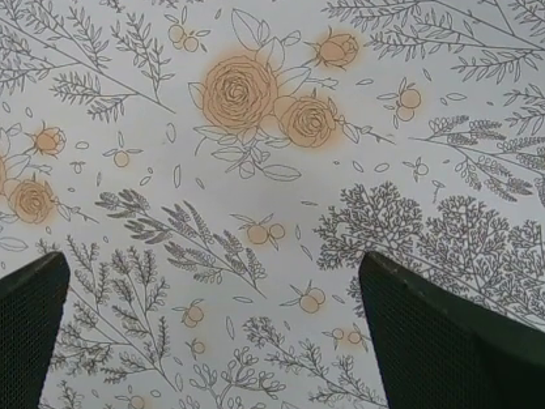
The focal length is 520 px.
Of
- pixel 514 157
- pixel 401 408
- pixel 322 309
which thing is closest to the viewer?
pixel 401 408

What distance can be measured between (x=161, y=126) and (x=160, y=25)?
55 mm

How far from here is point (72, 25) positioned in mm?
283

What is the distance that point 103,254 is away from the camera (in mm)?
298

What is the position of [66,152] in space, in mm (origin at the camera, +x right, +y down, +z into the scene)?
(-122, -31, 293)

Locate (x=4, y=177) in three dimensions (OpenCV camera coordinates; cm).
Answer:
(-16.5, -1.7, 29.9)

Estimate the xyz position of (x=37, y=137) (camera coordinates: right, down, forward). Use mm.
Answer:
(-141, -40, 294)

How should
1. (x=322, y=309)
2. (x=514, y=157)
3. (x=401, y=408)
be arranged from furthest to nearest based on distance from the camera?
(x=322, y=309)
(x=514, y=157)
(x=401, y=408)

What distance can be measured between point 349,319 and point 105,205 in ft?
0.503

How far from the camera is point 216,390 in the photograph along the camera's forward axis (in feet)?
0.988

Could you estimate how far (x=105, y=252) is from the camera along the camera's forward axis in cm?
29.8

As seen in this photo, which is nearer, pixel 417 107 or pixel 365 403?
pixel 417 107

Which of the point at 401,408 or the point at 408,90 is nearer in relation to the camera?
the point at 401,408

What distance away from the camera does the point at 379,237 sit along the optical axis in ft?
0.918

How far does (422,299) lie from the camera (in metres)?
0.109

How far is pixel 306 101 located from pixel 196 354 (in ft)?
0.518

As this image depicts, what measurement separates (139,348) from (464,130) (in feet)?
0.716

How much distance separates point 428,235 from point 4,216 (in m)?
0.248

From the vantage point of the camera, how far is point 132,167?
29.0cm

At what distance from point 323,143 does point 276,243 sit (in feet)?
0.198

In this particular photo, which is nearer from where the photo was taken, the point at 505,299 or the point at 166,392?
the point at 505,299

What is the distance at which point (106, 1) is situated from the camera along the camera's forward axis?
0.279 m

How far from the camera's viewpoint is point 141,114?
11.22 inches
